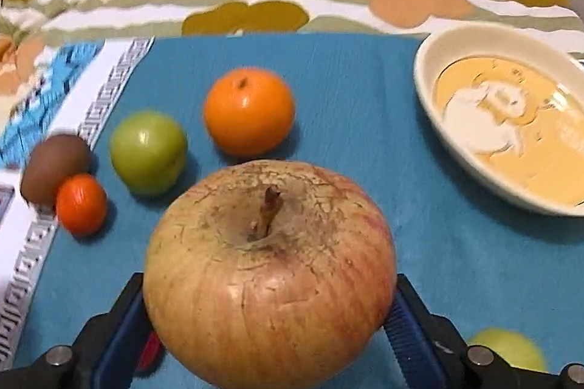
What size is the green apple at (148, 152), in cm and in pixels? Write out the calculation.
Physical size ~ 5.5 cm
Endpoints: (148, 110), (148, 198)
Size in pixels = 198 - 110 = 88 px
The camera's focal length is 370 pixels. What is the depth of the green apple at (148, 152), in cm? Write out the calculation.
Depth = focal length * physical size / size in pixels = 370 * 5.5 / 88 = 23.1 cm
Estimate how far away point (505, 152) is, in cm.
22.8
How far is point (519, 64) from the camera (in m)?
0.277
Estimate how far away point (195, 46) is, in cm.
34.2
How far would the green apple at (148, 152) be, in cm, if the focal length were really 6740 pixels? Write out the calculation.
Depth = focal length * physical size / size in pixels = 6740 * 5.5 / 88 = 421.2 cm
